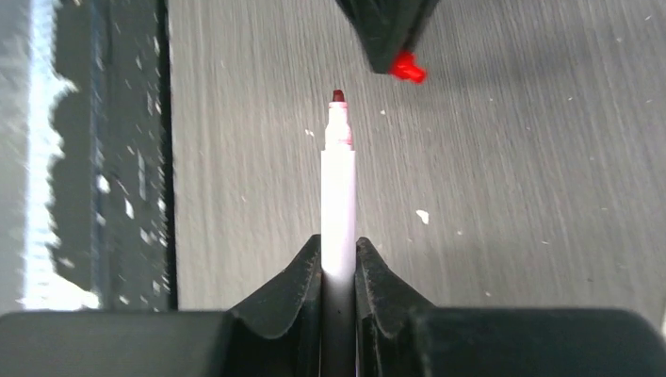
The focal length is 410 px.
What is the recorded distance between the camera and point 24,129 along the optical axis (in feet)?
1.20

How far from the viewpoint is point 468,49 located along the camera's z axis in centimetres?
30.0

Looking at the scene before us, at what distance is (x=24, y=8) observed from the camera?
38.9cm

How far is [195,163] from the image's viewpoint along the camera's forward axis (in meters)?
0.33

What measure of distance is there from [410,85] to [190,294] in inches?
9.02

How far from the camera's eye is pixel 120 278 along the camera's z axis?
0.32 metres

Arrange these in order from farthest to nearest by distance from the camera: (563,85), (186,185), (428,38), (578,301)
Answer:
(186,185), (428,38), (563,85), (578,301)

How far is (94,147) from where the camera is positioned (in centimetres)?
34.9

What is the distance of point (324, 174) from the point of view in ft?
0.34

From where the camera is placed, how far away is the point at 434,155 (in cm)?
29.2

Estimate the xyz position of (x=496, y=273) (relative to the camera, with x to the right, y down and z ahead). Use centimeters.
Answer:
(11.0, 5.7, 26.9)

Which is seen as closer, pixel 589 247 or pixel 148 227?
pixel 589 247

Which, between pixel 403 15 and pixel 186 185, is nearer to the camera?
pixel 403 15

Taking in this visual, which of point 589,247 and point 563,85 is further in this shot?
point 563,85

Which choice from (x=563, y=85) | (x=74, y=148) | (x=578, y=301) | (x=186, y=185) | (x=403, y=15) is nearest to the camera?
(x=403, y=15)

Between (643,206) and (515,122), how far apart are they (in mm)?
98

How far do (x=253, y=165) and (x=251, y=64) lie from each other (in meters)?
0.08

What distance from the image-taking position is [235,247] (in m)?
0.31

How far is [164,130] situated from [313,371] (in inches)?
11.59

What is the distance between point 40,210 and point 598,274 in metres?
0.43

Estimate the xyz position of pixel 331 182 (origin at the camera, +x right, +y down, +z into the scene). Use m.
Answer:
(0.000, -0.002, 0.103)

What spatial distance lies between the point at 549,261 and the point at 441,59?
0.16 meters

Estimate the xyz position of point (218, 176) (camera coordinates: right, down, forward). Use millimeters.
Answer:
(-90, -9, 324)
